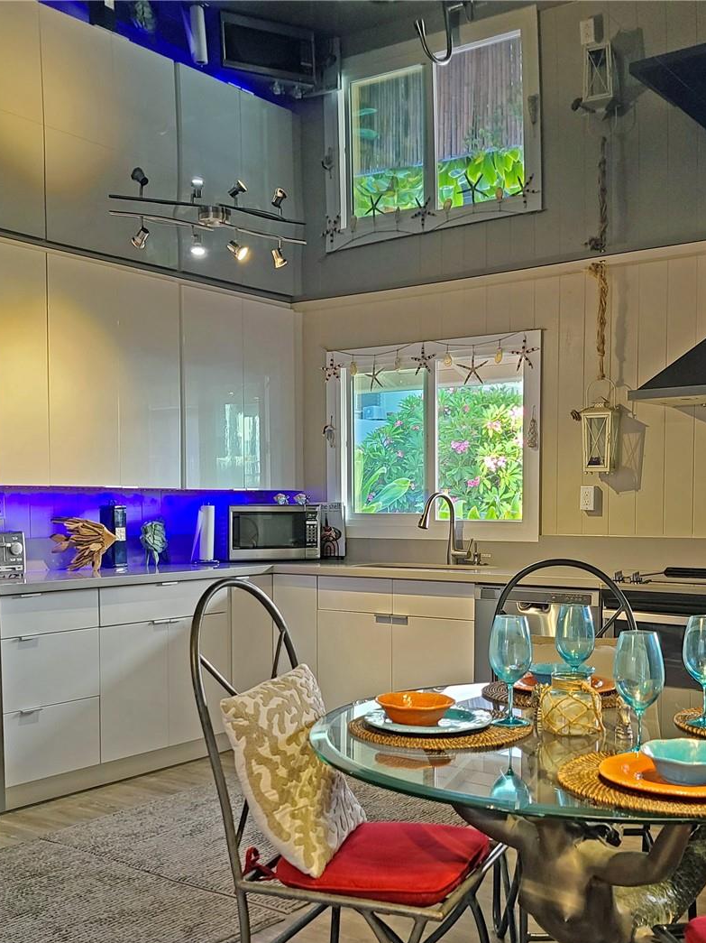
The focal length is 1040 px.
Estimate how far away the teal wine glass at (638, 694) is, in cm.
186.3
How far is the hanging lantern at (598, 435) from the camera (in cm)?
491.5
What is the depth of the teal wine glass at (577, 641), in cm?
251.0
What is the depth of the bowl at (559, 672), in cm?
258.2
